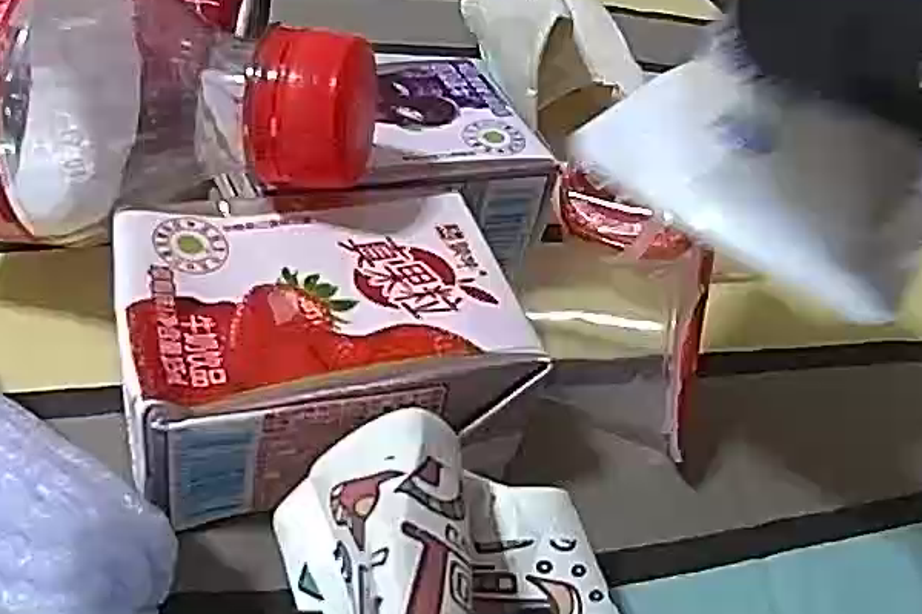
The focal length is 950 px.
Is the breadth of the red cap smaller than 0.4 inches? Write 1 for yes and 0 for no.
0
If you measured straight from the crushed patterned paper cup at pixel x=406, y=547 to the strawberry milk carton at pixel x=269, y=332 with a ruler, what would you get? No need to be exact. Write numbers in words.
Two inches
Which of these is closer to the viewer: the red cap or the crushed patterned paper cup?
The crushed patterned paper cup
